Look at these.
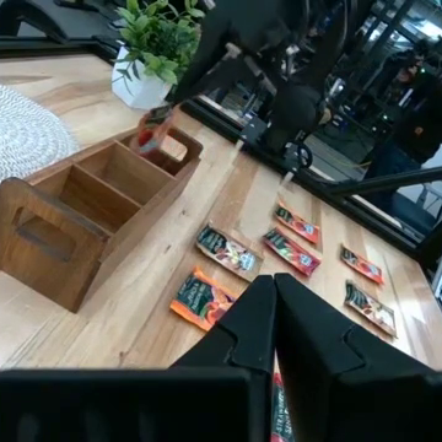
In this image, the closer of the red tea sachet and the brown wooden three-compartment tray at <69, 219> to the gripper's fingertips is the brown wooden three-compartment tray.
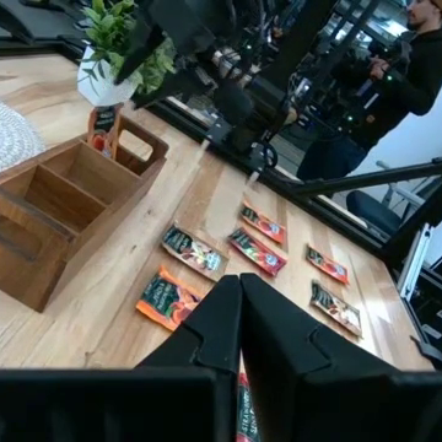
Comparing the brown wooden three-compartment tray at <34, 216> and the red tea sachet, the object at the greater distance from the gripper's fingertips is the red tea sachet.
